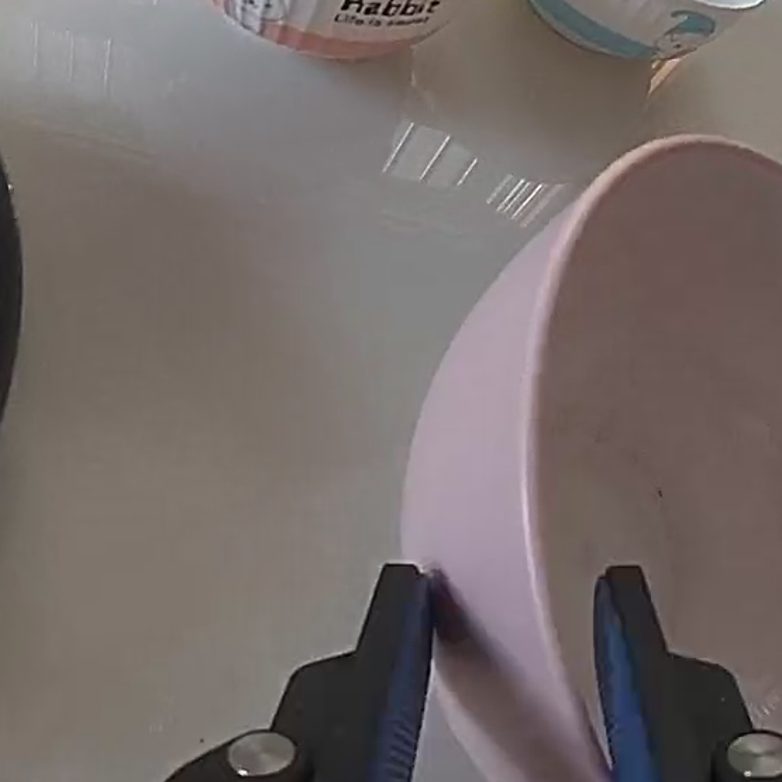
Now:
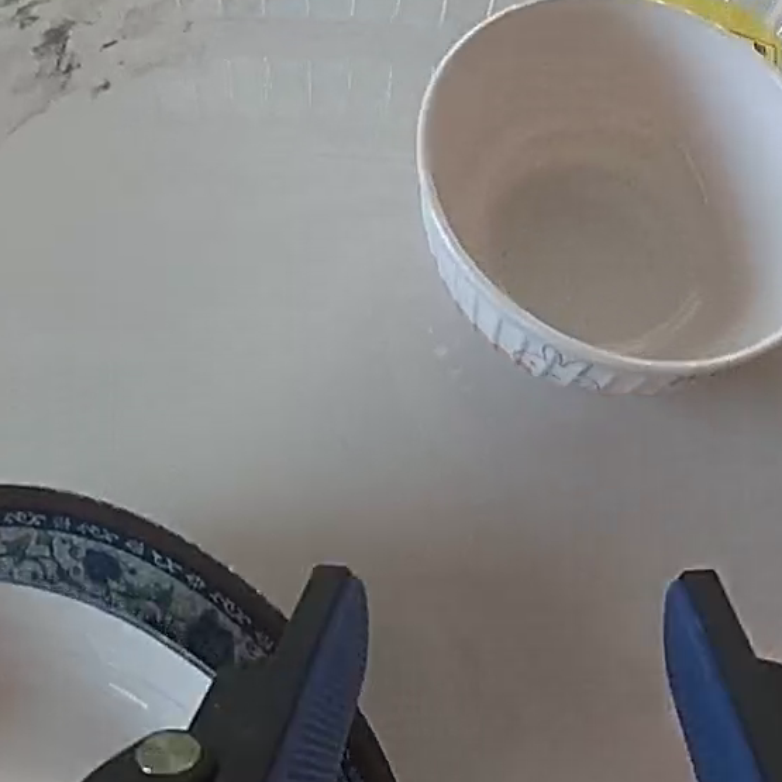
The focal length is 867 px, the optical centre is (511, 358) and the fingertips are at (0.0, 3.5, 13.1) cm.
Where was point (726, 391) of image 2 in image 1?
[410, 99]
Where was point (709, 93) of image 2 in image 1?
out of view
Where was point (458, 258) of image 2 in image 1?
out of view
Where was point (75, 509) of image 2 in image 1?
out of view
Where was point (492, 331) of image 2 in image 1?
out of view
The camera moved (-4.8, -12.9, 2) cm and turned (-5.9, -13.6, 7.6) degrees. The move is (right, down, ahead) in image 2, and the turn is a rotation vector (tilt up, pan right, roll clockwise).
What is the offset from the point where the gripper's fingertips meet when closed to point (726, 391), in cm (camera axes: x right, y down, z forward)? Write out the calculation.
Match in image 1: (410, 99)
Lens distortion: small
With the camera's turn undone = (410, 99) rotated by (5.9, 13.6, -7.6) degrees = (576, 2)
Disparity in y = 2 − 391 = -389 px
Pixels from centre = 2 − 358 = -356 px
Depth = (focal length × move down − pixels from centre × move ahead) / disparity = (867 × (-12.9) − (-356) × 2) / (-389) = (-11184.3 − (-712)) / (-389) = -10472.3 / (-389) = 26.9 cm
Right of the camera = (x − centre x) × depth / focal length = (726 − 511) × 26.9 / 867 = 6.7 cm
Down from the camera = (y − centre y) × depth / focal length = (391 − 358) × 26.9 / 867 = 1.0 cm
From the fingertips = (right, down, depth) − fingertips = (6.7, 1.0, 26.9) − (0.0, 3.5, 13.1) = (6.7, -2.5, 13.8) cm
Would the fingertips close on that exact spot? no
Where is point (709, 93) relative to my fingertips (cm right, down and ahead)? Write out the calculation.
Match in image 1: out of view, so can't triangulate
Estimated depth ≈ 24.5 cm
Right of the camera ≈ 5.9 cm
Down from the camera ≈ -7.9 cm
From the fingertips = (right, down, depth) − fingertips = (5.9, -7.9, 24.5) − (0.0, 3.5, 13.1) = (5.9, -11.4, 11.4) cm
Would the fingertips close on that exact spot? no
